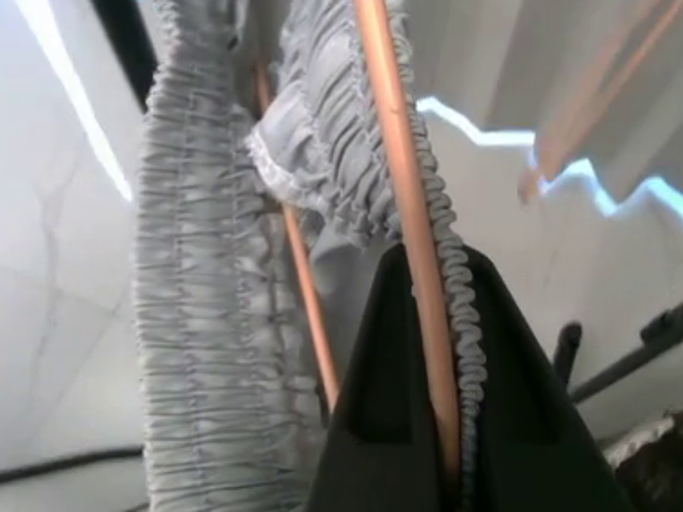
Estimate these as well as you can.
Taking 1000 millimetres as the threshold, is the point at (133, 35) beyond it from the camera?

No.

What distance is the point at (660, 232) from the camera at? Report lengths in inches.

51.3 inches.

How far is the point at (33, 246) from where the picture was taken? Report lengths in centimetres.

128.3 centimetres.

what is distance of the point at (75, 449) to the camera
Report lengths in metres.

1.106 metres.

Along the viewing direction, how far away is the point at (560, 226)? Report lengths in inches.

51.8 inches.

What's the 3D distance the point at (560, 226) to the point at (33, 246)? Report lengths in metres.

1.148 metres.

